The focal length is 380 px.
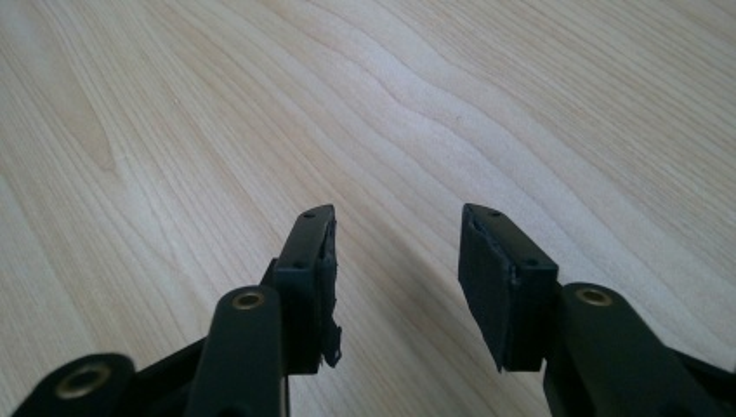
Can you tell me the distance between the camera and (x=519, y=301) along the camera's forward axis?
6.9 cm

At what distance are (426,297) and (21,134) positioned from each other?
0.188 m

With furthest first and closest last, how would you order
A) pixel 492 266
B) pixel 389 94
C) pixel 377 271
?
1. pixel 389 94
2. pixel 377 271
3. pixel 492 266

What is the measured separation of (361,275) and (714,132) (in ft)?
0.449

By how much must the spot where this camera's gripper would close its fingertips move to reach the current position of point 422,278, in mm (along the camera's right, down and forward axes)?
(10, 18, 19)

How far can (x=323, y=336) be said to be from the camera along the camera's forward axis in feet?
0.246

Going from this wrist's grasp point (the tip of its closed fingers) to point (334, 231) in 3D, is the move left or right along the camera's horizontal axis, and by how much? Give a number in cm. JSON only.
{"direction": "left", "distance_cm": 1.7}

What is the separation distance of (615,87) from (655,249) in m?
0.063

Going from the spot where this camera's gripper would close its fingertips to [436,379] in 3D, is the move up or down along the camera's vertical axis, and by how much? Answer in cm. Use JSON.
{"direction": "down", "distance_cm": 4.9}

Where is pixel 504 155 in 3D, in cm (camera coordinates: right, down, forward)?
(5.1, -2.0, 14.1)

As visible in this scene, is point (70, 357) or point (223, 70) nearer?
point (70, 357)

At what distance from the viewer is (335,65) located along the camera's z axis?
0.526ft

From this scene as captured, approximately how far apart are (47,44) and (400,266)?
199mm

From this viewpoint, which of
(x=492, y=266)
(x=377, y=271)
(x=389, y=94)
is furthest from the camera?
(x=389, y=94)

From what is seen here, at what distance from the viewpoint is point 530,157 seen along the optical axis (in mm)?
140

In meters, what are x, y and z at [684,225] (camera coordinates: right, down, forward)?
(0.108, 0.006, 0.127)

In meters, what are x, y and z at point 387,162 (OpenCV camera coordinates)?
(0.008, -0.017, 0.145)

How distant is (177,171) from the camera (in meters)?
0.153

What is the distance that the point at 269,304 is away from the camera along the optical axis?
65 millimetres

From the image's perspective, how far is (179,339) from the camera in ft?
0.435

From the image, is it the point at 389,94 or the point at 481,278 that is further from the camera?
the point at 389,94

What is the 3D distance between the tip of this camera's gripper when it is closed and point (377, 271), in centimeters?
2.7

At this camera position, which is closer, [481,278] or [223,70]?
[481,278]

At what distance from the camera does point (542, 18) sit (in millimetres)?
157

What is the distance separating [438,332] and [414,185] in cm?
5.3

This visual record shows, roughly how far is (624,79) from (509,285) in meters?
0.123

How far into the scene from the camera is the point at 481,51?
6.12 inches
